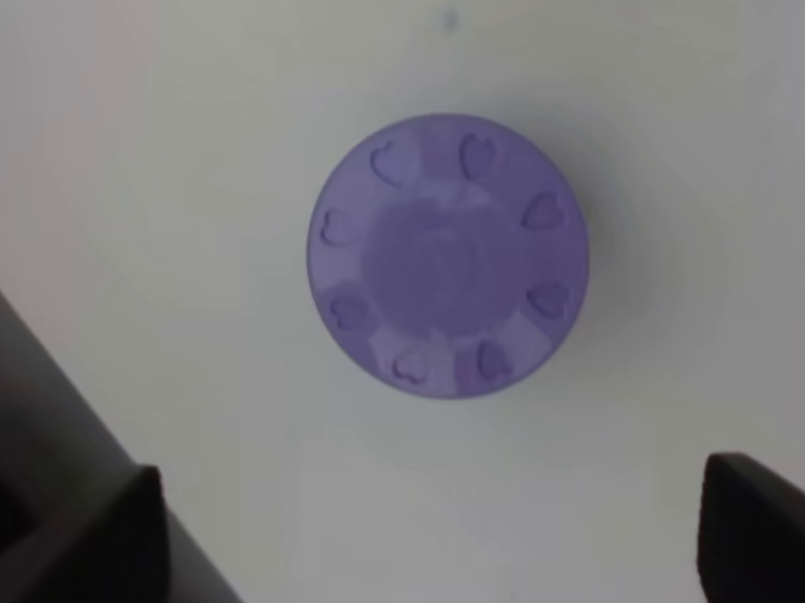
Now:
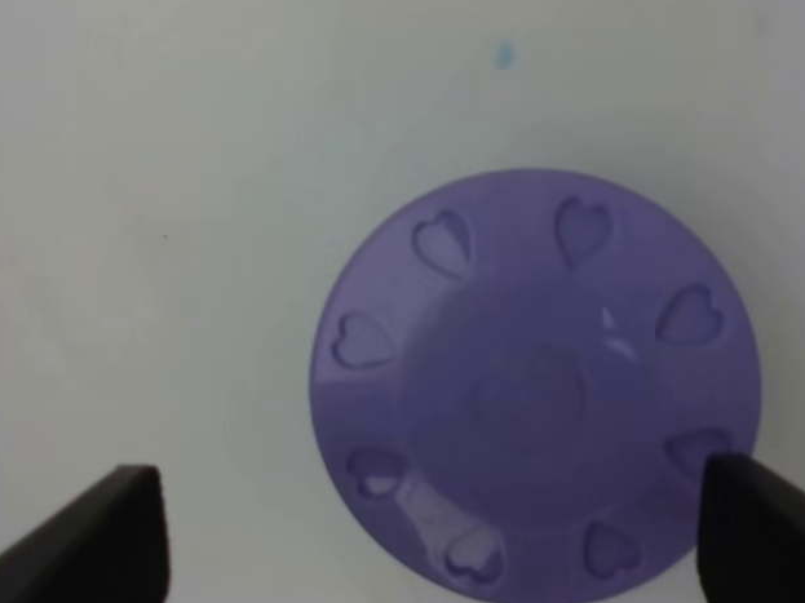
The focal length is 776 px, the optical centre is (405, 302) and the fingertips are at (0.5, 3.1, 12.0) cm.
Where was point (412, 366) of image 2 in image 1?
[371, 243]
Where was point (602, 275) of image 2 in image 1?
[489, 185]
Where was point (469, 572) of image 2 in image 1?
[408, 377]
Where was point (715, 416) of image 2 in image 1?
[557, 276]
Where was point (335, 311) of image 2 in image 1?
[322, 209]
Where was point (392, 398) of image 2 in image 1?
[358, 263]
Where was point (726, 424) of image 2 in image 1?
[565, 280]
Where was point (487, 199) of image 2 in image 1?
[417, 134]
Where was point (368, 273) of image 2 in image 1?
[342, 183]
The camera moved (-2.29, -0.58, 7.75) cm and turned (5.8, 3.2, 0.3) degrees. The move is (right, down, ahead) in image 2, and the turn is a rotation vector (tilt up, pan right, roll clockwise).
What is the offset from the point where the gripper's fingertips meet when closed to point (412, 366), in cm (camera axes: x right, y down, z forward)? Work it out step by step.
Same point in image 1: (371, 243)
Lens distortion: small
Corrected for the turn = (371, 243) rotated by (-5.8, -3.2, -0.3) degrees = (327, 322)
Parallax in x = 327 - 412 = -85 px
Pixels from centre = 327 - 405 = -78 px
Depth = (focal length · move right - pixels from centre · move ahead) / parallax = (776 · (-2.29) - (-78) · 7.75) / (-85) = (-1777.04 - (-604.5)) / (-85) = -1172.54 / (-85) = 13.8 cm
Right of the camera = (x - centre x) · depth / focal length = (412 - 405) · 13.8 / 776 = 0.1 cm
Down from the camera = (y - centre y) · depth / focal length = (366 - 302) · 13.8 / 776 = 1.1 cm
Offset = (right, down, depth) - fingertips = (0.1, 1.1, 13.8) - (0.5, 3.1, 12.0) = (-0.4, -2.0, 1.8) cm
Would the fingertips close on that exact spot? no
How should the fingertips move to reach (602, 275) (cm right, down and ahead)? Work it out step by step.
Same point in image 1: (489, 185)
Lens distortion: small
Corrected for the turn = (489, 185) rotated by (-5.8, -3.2, -0.3) degrees = (444, 264)
Parallax in x = 444 - 602 = -158 px
Pixels from centre = 444 - 405 = 39 px
Depth = (focal length · move right - pixels from centre · move ahead) / parallax = (776 · (-2.29) - 39 · 7.75) / (-158) = (-1777.04 - 302.25) / (-158) = -2079.29 / (-158) = 13.2 cm
Right of the camera = (x - centre x) · depth / focal length = (602 - 405) · 13.2 / 776 = 3.4 cm
Down from the camera = (y - centre y) · depth / focal length = (275 - 302) · 13.2 / 776 = -0.5 cm
Offset = (right, down, depth) - fingertips = (3.4, -0.5, 13.2) - (0.5, 3.1, 12.0) = (2.9, -3.6, 1.2) cm
Would the fingertips close on that exact spot? no
